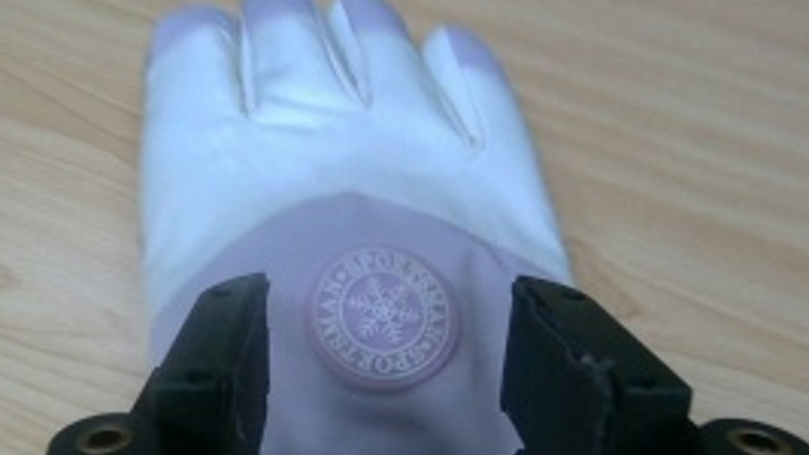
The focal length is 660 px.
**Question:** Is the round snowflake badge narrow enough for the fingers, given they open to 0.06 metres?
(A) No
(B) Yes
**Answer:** B

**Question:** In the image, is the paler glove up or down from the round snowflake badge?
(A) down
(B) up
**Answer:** B

